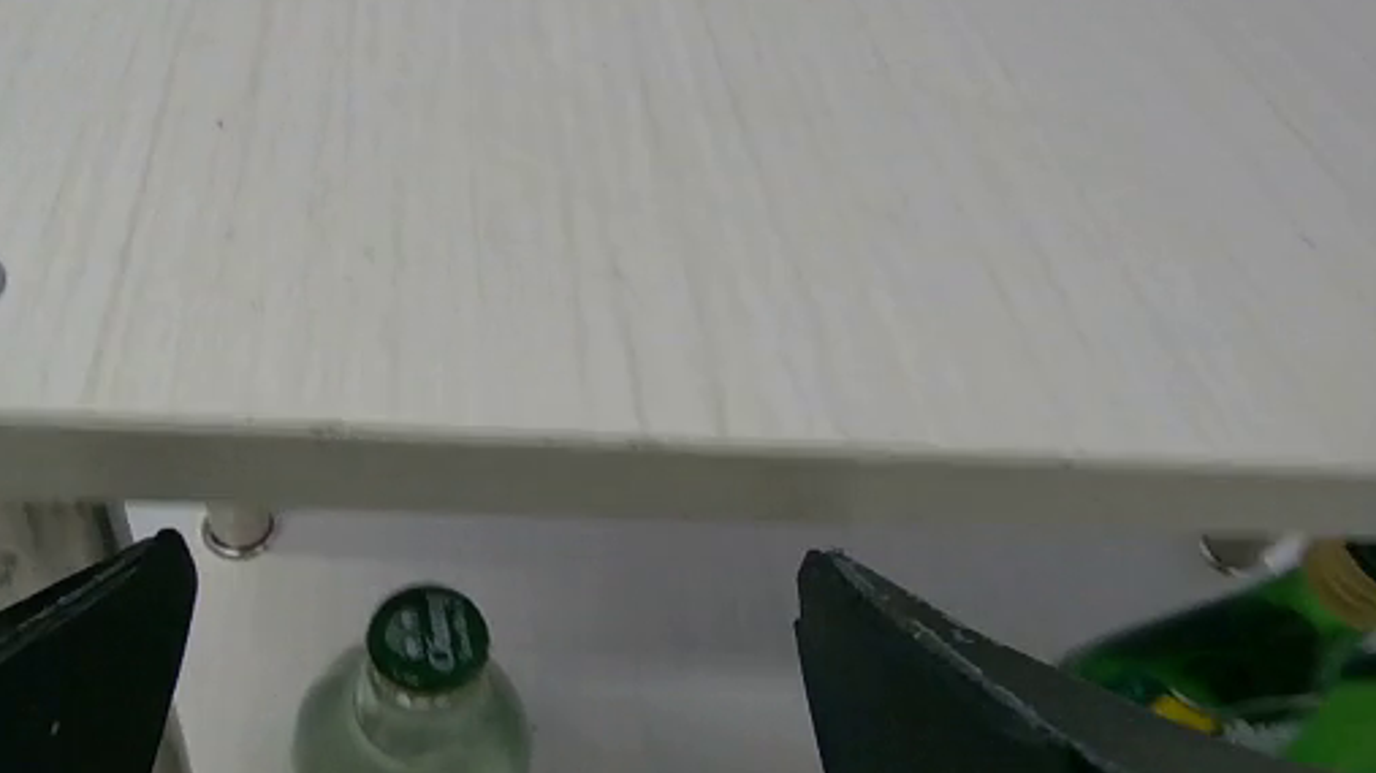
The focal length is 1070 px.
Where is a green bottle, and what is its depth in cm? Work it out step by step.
Pixel: (1233, 665)
Edges: (1230, 595), (1289, 723)
Apparent size = sqrt((1289 - 1230)^2 + (723 - 595)^2) = 141 px
Real size ≈ 3.8 cm
Distance from the camera = focal length * real size / apparent size = 1070 * 3.8 / 141 = 28.8 cm
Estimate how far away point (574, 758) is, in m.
0.40
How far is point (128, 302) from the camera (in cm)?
12.6
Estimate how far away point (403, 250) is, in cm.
13.8
